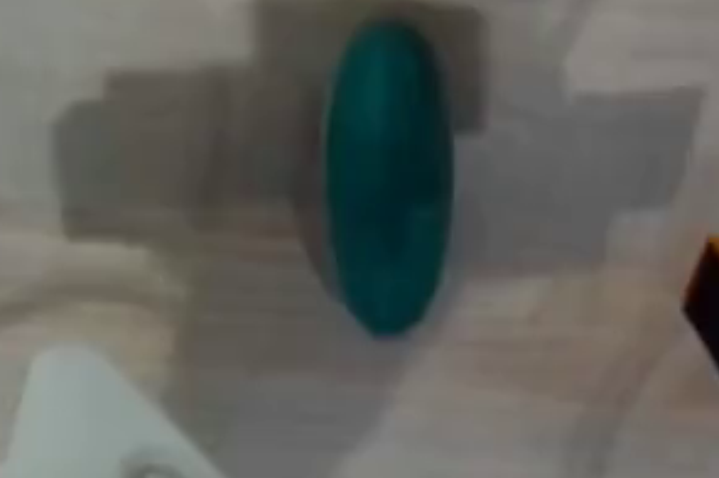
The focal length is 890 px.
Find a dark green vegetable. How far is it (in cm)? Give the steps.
Location: (386, 175)
Opposite edges: (388, 20), (388, 334)
Span in pixels = 334 - 20 = 314 px
Physical span ≈ 8.5 cm
Depth = focal length · physical span / span in pixels = 890 · 8.5 / 314 = 24.1 cm
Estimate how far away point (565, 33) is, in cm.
25.3
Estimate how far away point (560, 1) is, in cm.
24.9
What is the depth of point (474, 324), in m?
0.28
